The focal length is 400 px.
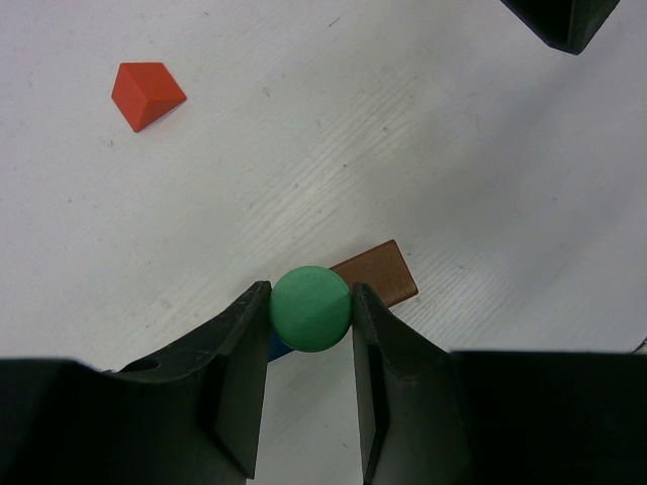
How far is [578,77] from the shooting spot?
0.841 feet

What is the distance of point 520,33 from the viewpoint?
10.24 inches

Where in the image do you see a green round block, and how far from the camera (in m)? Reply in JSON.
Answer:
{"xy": [310, 306], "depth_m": 0.128}

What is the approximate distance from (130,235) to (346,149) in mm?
145

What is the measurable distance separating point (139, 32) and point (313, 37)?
0.117m

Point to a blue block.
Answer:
(277, 350)

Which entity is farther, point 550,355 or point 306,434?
point 306,434

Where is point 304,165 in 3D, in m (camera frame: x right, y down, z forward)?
(-0.016, -0.052, 0.257)

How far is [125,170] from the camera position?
0.244 m

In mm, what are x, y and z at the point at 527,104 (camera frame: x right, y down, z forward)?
(129, -92, 256)

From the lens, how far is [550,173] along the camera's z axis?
0.251 metres

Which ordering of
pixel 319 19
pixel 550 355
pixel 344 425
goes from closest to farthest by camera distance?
pixel 550 355, pixel 344 425, pixel 319 19

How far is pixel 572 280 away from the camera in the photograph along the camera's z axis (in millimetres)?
245

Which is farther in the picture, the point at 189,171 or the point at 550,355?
the point at 189,171

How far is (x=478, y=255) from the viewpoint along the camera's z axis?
248mm

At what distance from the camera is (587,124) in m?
0.253

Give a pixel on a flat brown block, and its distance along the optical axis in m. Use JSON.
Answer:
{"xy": [379, 275], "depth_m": 0.198}

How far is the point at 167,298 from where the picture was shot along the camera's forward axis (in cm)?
23.8

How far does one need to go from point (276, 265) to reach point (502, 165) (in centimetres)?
15.9

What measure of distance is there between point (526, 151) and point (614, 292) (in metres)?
0.104
